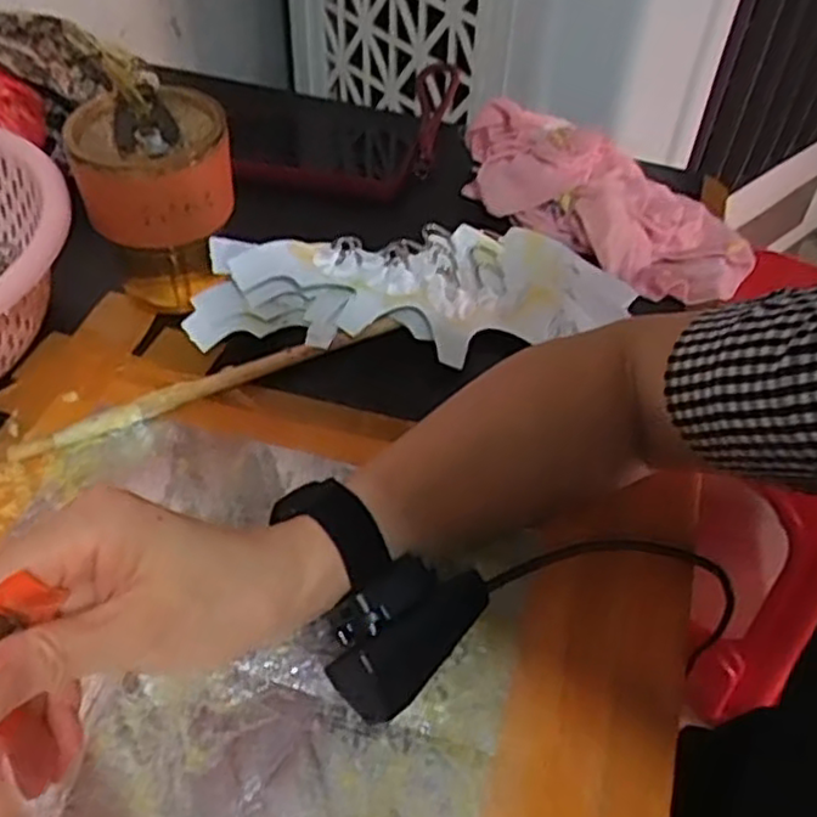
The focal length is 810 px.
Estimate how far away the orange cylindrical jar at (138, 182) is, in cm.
45.7
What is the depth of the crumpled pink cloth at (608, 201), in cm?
55.5
